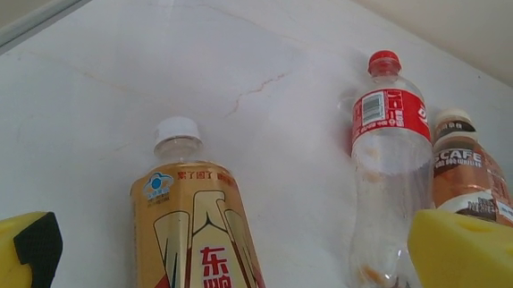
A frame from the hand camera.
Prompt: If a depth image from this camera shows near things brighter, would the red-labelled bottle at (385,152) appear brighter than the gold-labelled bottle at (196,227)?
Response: No.

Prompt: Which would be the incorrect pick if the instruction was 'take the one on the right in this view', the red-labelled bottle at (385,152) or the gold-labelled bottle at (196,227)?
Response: The gold-labelled bottle.

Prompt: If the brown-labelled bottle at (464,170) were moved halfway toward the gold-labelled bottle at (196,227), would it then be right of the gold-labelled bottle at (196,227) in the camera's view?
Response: Yes.

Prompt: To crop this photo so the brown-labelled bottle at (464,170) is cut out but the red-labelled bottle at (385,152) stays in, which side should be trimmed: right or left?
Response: Right.

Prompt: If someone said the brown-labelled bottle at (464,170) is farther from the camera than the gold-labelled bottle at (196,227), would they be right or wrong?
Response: Right.

